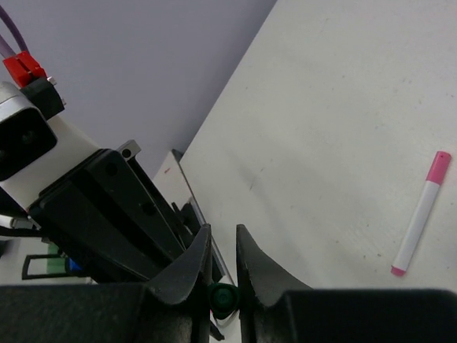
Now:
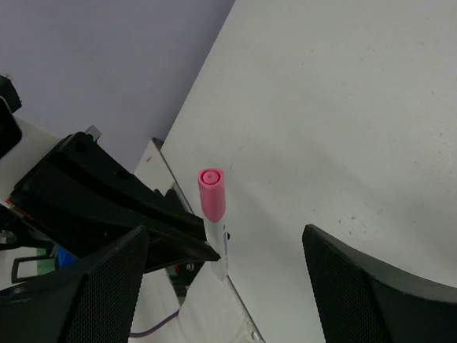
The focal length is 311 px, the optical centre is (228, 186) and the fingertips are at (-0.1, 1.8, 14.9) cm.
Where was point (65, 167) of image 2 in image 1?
[88, 191]
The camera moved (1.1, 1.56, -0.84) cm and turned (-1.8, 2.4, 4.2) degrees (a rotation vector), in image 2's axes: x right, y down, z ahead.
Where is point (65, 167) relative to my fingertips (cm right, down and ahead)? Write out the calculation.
In image 1: (88, 191)
Lens distortion: small
Corrected for the turn = (88, 191) rotated by (1.8, -2.4, -4.2) degrees = (73, 192)
Shift in y = 192 - 167 = 25 px
Pixels from centre = 192 - 186 = 6 px
Depth = (focal length · move down - pixels from centre · move ahead) / shift = (311 · 1.56 - 6 · (-0.84)) / 25 = (485.16 - (-5.04)) / 25 = 490.2 / 25 = 19.6 cm
Right of the camera = (x - centre x) · depth / focal length = (65 - 228) · 19.6 / 311 = -10.3 cm
Down from the camera = (y - centre y) · depth / focal length = (167 - 186) · 19.6 / 311 = -1.2 cm
From the fingertips = (right, down, depth) - fingertips = (-10.3, -1.2, 19.6) - (-0.1, 1.8, 14.9) = (-10.2, -3.0, 4.7) cm
Is that point where the fingertips would close? no
